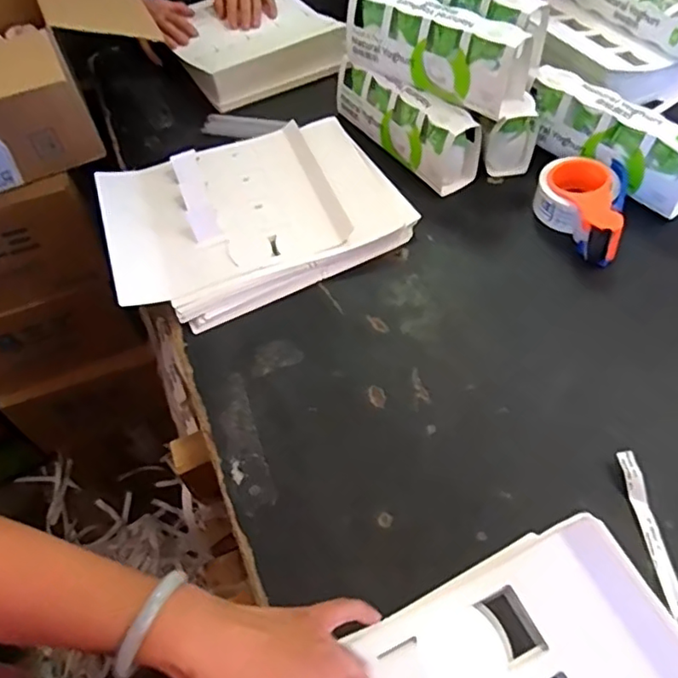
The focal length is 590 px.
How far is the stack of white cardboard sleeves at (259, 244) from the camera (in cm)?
82.2
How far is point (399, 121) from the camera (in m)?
0.854
